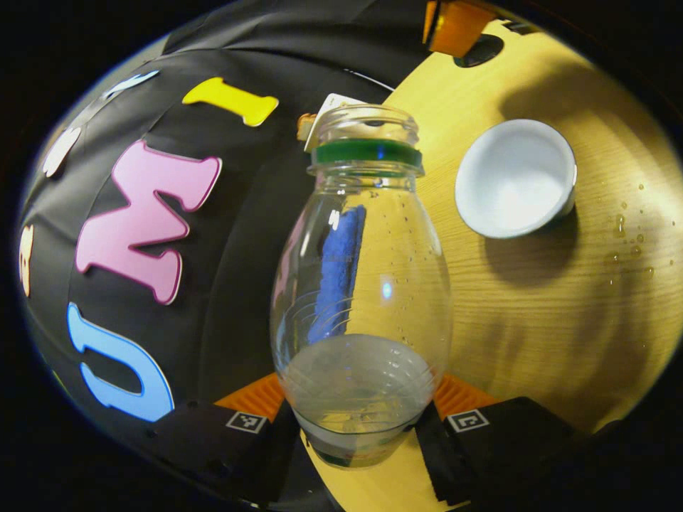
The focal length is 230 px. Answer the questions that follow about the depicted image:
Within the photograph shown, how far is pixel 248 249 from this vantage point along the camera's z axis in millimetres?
472

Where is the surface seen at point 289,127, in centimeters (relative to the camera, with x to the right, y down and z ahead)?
(-14.9, -40.1, 52.4)

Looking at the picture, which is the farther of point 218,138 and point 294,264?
point 218,138

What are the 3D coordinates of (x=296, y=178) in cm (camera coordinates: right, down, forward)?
(-12.2, -23.4, 56.3)

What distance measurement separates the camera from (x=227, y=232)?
45.4cm

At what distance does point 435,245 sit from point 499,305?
0.412 feet

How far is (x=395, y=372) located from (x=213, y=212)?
50.9 cm

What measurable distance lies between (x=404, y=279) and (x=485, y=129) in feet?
0.730

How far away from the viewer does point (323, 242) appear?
6.6cm

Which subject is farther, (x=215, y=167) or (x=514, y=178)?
(x=215, y=167)

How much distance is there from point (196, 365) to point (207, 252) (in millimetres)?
285

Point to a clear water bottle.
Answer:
(360, 298)

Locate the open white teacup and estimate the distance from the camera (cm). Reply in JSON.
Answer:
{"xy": [514, 178], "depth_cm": 12.5}

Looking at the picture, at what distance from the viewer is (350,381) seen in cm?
6.4

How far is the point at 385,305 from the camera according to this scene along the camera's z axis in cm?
6.3

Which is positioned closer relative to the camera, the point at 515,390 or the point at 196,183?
the point at 515,390

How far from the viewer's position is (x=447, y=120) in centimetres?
22.6

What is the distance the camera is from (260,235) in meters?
0.492

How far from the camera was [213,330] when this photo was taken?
0.405 m
